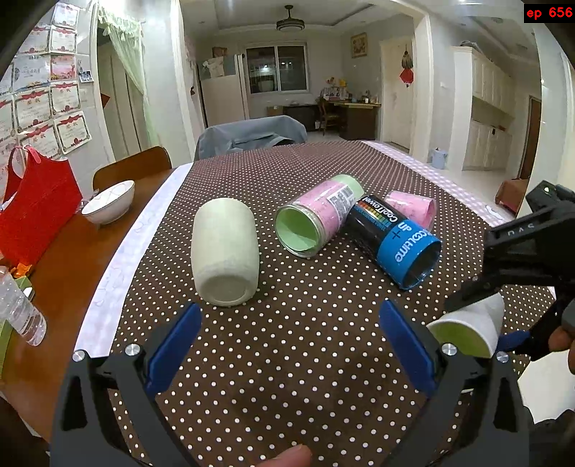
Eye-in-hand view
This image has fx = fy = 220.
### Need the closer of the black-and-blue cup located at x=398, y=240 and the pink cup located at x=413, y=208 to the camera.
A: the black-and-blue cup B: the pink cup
A: the black-and-blue cup

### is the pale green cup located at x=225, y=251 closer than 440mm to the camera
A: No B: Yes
B: Yes

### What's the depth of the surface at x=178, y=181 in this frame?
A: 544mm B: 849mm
A: 544mm

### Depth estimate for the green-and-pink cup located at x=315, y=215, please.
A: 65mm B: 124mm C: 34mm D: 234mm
D: 234mm

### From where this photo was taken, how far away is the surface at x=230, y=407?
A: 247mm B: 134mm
B: 134mm

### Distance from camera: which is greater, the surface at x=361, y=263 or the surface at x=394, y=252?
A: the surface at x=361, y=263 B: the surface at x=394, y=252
A: the surface at x=361, y=263

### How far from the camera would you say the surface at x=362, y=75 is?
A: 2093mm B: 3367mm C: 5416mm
B: 3367mm

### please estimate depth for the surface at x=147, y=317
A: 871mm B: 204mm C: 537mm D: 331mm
B: 204mm

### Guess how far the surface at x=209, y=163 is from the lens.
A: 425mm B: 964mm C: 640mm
C: 640mm

